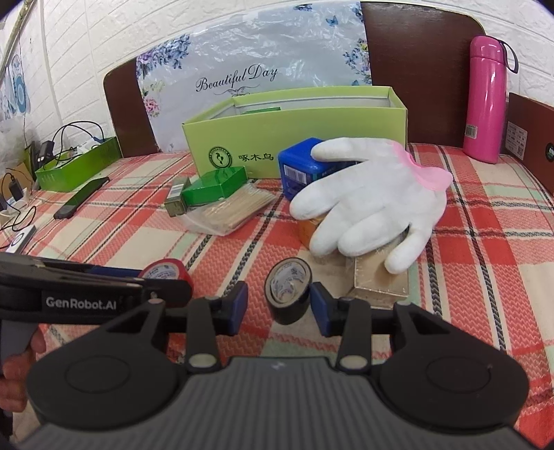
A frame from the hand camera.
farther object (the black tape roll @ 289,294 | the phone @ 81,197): the phone
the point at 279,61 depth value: 0.371m
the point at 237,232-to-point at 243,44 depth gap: 0.117m
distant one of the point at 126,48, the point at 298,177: the point at 126,48
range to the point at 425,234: 0.153m
